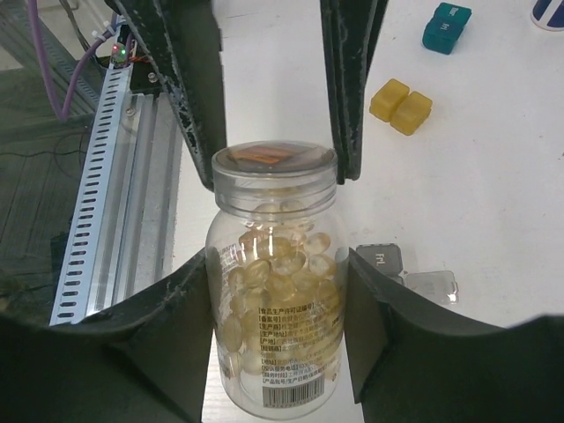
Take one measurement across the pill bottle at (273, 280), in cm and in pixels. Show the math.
Actual size ≈ 4.7 cm
Edges: (208, 283), (347, 278)
Apparent size = sqrt((347 - 208)^2 + (283 - 278)^2) = 139 px
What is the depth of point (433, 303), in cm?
8.7
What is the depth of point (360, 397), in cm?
10.8
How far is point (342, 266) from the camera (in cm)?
11.4
